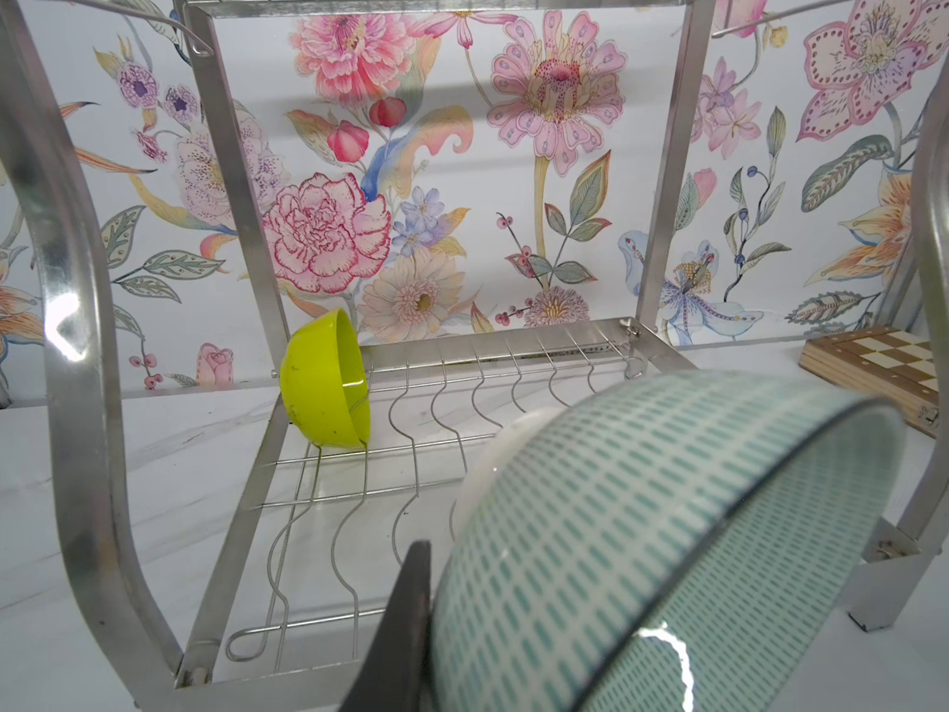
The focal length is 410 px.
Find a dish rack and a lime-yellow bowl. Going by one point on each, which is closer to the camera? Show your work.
Dish rack: pixel (76, 359), depth ≈ 15.2 cm
Lime-yellow bowl: pixel (323, 385), depth ≈ 29.6 cm
Depths: 15.2 < 29.6
Closer: dish rack
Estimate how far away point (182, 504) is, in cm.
35.1
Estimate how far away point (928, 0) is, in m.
0.431
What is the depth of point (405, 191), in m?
0.480
